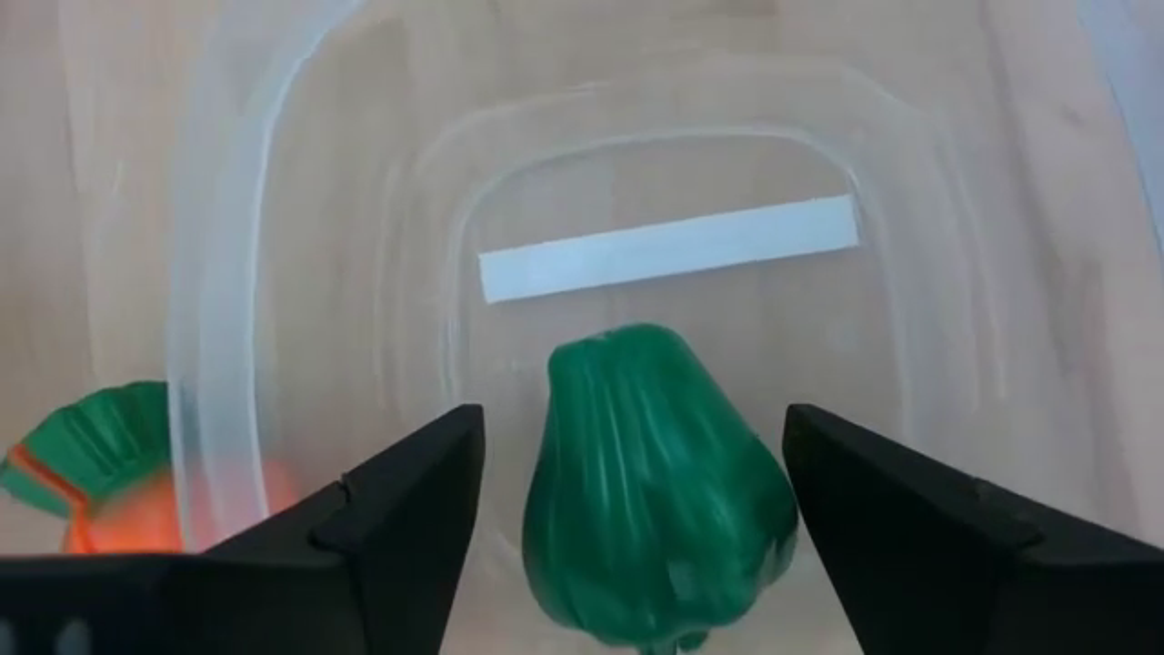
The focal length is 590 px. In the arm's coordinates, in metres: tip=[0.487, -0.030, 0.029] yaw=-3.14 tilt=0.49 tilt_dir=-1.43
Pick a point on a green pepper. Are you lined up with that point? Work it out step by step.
Green pepper: at (655, 483)
Where the gripper would land: (641, 436)
Gap right in the picture ≈ 0.002 m
Gap up in the picture ≈ -0.007 m
Picture right, in the arm's axes = (cos(yaw), sin(yaw)) = (cos(-3.14), sin(-3.14)) = (-1.000, -0.002)
Picture up, in the arm's axes = (-sin(yaw), cos(yaw)) = (0.002, -1.000)
Move = gap right × picture right + gap up × picture up = 0.002 × (-1.000, -0.002) + (-0.007) × (0.002, -1.000) = (-0.002, 0.007) m
Target = tip + move = (0.487, -0.030) + (-0.002, 0.007) = (0.485, -0.023) m
Length of the move = √((-0.002)² + 0.007²) = 0.007 m
Lined up (within 0.02 m)? 0.007 < 0.02, so yes
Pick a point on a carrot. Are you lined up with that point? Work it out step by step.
Carrot: at (110, 483)
Where the gripper would land: (641, 436)
Gap right in the picture ≈ -0.104 m
Gap up in the picture ≈ -0.009 m
Picture right, in the arm's axes = (cos(yaw), sin(yaw)) = (cos(-3.14), sin(-3.14)) = (-1.000, -0.002)
Picture up, in the arm's axes = (-sin(yaw), cos(yaw)) = (0.002, -1.000)
Move = gap right × picture right + gap up × picture up = -0.104 × (-1.000, -0.002) + (-0.009) × (0.002, -1.000) = (0.104, 0.009) m
Target = tip + move = (0.487, -0.030) + (0.104, 0.009) = (0.591, -0.021) m
Length of the move = √(0.104² + 0.009²) = 0.104 m
Lined up (within 0.02 m)? 0.104 ≥ 0.02, so no
